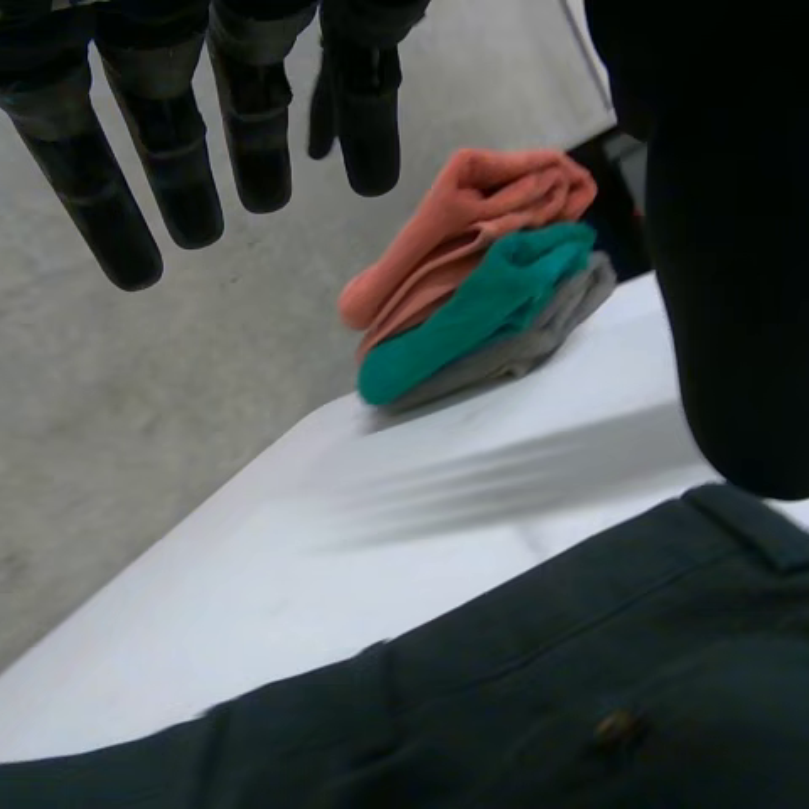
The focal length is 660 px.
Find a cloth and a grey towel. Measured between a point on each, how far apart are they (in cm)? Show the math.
Cloth: pixel (503, 295), depth ≈ 50.1 cm
Grey towel: pixel (518, 354), depth ≈ 53.7 cm
Difference across the image ≈ 4.6 cm
Depth difference = 53.7 − 50.1 = 3.6 cm
Distance = √(difference across the image² + depth difference²) = √(4.6² + 3.6²) = 5.8 cm
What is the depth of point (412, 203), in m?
1.275
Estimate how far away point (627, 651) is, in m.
0.212
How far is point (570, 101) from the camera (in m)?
2.134
